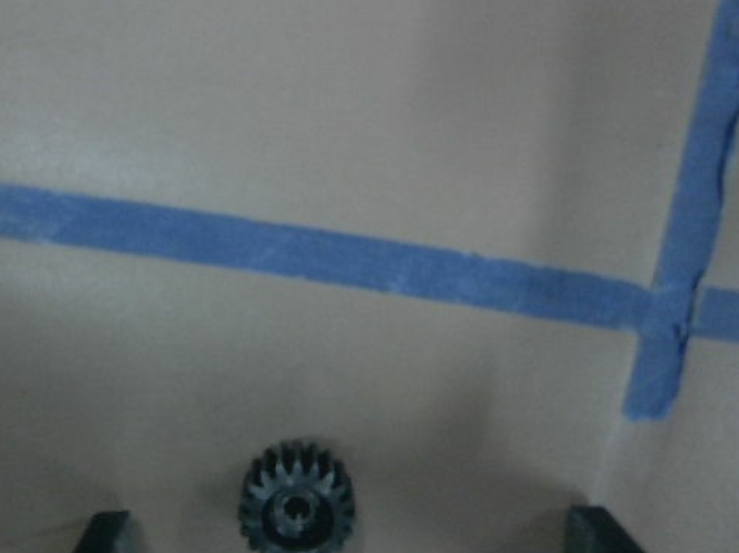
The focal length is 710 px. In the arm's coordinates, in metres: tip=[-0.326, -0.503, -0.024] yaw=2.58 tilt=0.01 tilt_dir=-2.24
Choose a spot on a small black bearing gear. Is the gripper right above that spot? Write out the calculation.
Small black bearing gear: at (299, 507)
Going straight down, the gripper lands at: (344, 524)
Gap right in the picture ≈ -0.010 m
Gap up in the picture ≈ 0.012 m
Picture right, in the arm's axes = (cos(yaw), sin(yaw)) = (cos(2.58), sin(2.58)) = (-0.846, 0.533)
Picture up, in the arm's axes = (-sin(yaw), cos(yaw)) = (-0.533, -0.846)
Move = gap right × picture right + gap up × picture up = -0.010 × (-0.846, 0.533) + 0.012 × (-0.533, -0.846) = (0.002, -0.015) m
Target = tip + move = (-0.326, -0.503) + (0.002, -0.015) = (-0.324, -0.518) m
Length of the move = √(0.002² + (-0.015)²) = 0.015 m
Lined up (within 0.02 m)? 0.015 < 0.02, so yes
